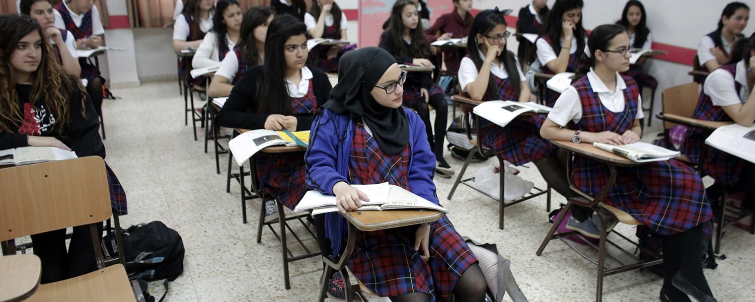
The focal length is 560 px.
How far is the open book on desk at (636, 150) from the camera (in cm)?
217.2
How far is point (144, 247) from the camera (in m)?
2.482
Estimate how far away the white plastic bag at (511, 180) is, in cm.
336.5
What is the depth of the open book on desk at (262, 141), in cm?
231.8
